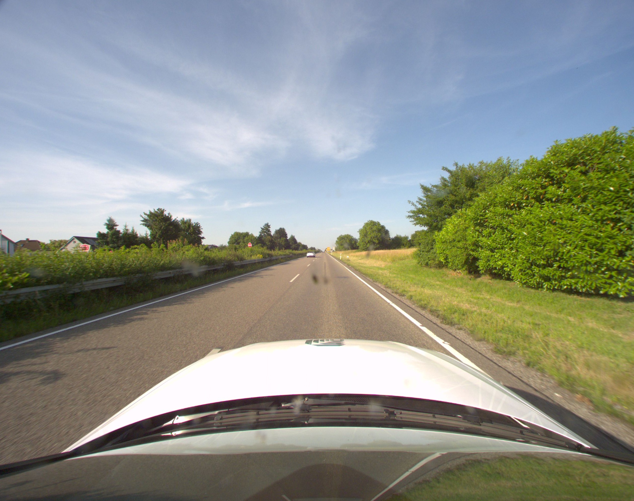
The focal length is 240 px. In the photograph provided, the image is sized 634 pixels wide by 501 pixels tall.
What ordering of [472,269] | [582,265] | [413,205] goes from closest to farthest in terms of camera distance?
[582,265] < [472,269] < [413,205]

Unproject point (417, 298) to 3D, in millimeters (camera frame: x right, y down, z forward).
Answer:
(3069, 1556, 7590)

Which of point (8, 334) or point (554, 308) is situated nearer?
point (8, 334)

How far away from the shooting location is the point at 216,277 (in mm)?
13006

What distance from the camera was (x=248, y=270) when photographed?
59.2 feet

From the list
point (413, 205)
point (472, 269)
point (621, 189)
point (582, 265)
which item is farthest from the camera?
point (413, 205)

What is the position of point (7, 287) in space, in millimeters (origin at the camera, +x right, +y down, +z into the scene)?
(-6316, 753, 4771)

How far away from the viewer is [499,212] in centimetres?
850

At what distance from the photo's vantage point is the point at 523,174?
7.84 meters

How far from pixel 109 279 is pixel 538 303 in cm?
1247

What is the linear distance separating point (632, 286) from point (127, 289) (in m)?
14.0

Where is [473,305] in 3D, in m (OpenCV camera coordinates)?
(4.05, 1.49, 6.31)

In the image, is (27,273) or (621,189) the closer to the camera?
(27,273)

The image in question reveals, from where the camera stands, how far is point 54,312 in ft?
17.3

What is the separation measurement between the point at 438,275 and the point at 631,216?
799cm

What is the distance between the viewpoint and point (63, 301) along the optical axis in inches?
232

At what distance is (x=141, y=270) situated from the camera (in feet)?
28.0

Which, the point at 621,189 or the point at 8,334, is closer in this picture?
the point at 8,334

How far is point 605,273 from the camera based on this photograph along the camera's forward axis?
232 inches

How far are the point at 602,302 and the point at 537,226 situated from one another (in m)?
2.43

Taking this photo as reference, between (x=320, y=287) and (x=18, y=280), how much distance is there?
26.9 feet

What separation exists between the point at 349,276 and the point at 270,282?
4839mm

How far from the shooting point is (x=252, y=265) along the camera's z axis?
71.3ft
